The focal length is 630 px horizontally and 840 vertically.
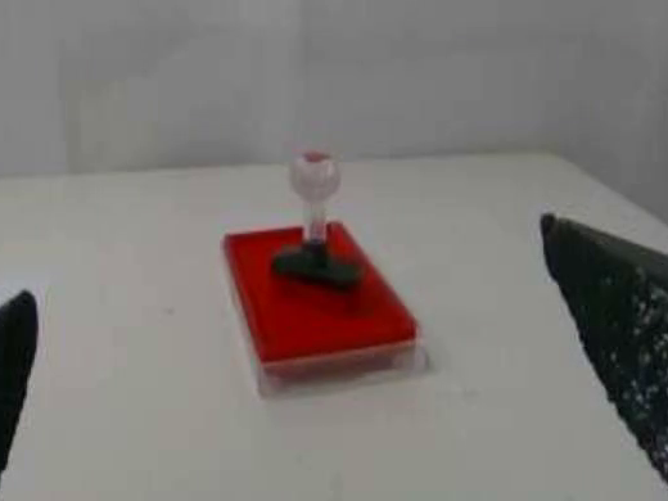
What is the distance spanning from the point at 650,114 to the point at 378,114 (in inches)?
11.18

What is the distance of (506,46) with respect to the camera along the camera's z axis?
24.90 inches

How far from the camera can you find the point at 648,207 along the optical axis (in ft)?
2.329

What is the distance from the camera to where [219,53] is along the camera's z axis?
1.911 feet

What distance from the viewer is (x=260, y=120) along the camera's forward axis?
0.610m

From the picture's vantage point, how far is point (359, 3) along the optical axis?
593 mm

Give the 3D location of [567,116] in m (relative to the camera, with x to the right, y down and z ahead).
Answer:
(0.236, -0.105, 0.666)

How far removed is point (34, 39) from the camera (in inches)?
21.48

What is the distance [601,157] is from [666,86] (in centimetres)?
8.0

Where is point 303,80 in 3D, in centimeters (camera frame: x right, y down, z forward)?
(-3.0, -12.5, 60.6)

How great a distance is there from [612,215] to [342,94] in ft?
0.815

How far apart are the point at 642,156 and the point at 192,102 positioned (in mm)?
470

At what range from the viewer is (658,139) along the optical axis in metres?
0.688

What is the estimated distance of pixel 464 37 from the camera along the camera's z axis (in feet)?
2.041

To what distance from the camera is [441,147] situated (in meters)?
0.653

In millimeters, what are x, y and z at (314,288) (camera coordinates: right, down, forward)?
(-13, 17, 384)
